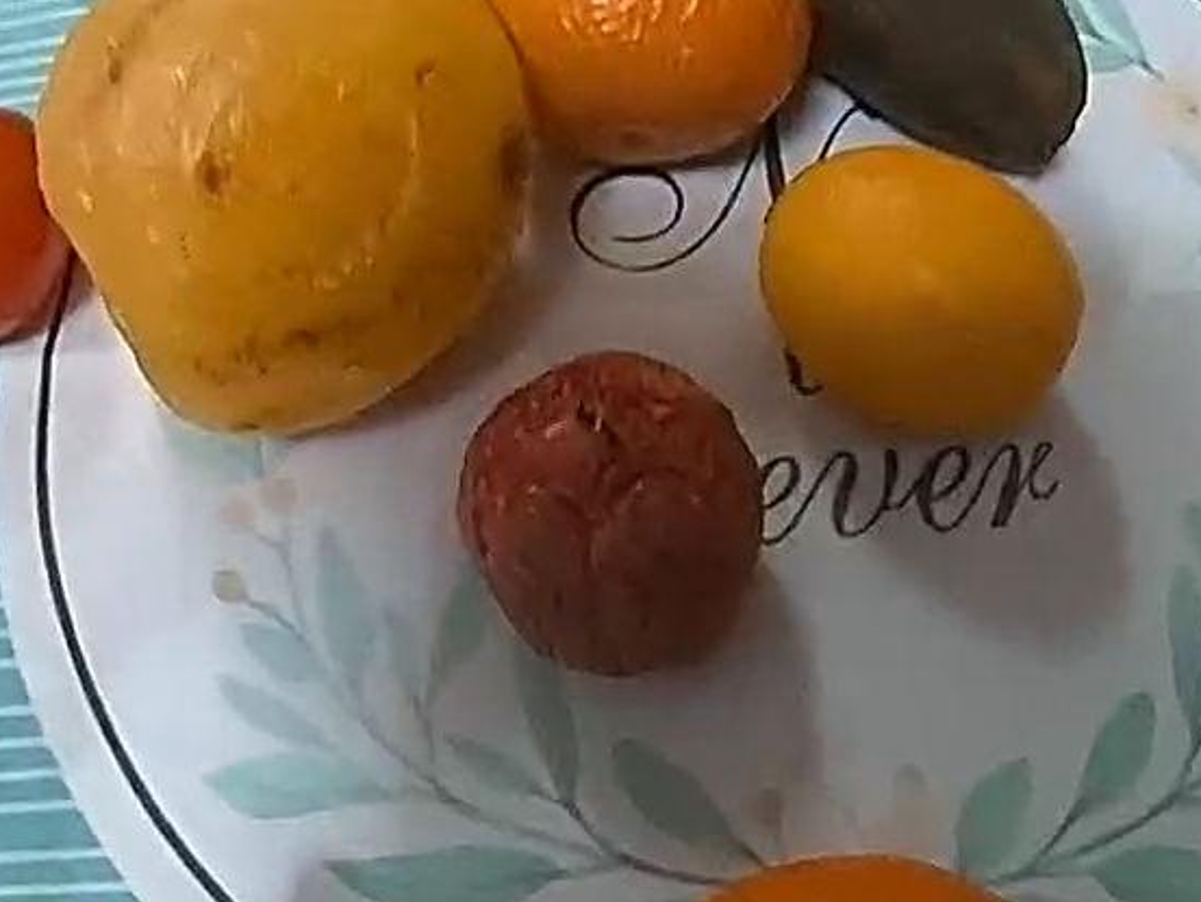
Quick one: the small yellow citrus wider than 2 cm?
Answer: yes
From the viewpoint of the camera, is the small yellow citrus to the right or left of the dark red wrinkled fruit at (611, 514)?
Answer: right
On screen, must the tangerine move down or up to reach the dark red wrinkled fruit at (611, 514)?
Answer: down
